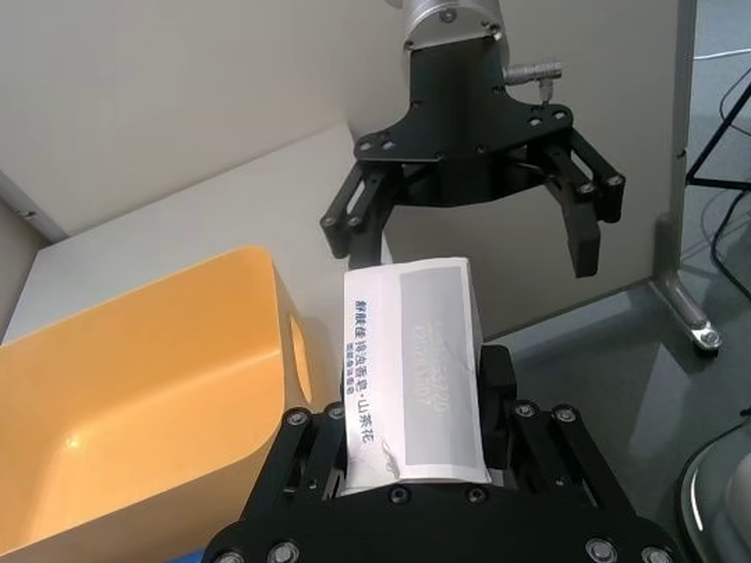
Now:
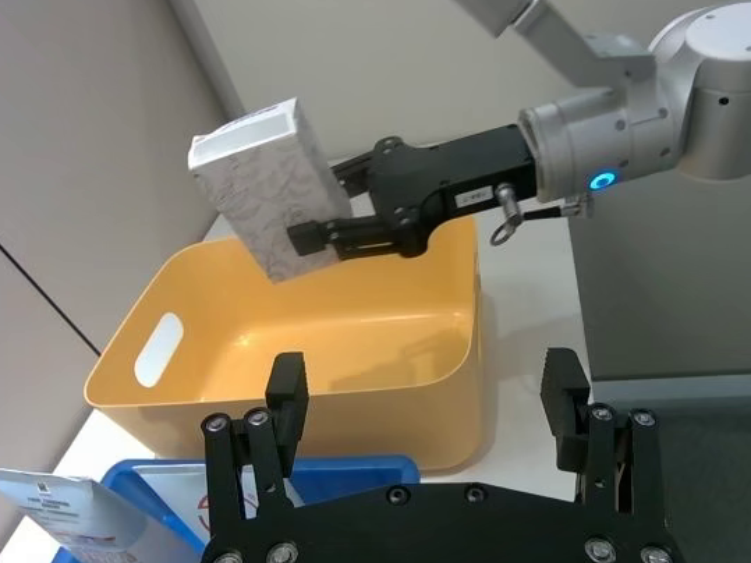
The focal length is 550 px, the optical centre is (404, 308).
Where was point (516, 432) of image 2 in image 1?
hidden
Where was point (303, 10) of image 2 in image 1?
[42, 61]
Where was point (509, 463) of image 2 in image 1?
hidden
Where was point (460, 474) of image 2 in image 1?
hidden
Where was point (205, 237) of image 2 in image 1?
[7, 334]
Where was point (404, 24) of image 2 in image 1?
[163, 55]
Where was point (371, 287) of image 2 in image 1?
[193, 348]
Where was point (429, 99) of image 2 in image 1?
[217, 126]
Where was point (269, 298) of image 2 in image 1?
[85, 392]
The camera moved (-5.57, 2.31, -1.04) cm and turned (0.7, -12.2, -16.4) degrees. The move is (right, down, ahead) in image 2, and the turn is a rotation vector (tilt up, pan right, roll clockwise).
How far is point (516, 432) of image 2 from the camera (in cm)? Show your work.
Same point in image 1: hidden, so can't triangulate
Depth ~ 43.9 cm
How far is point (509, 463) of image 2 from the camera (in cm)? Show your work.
Same point in image 1: hidden, so can't triangulate
Depth ~ 41.9 cm
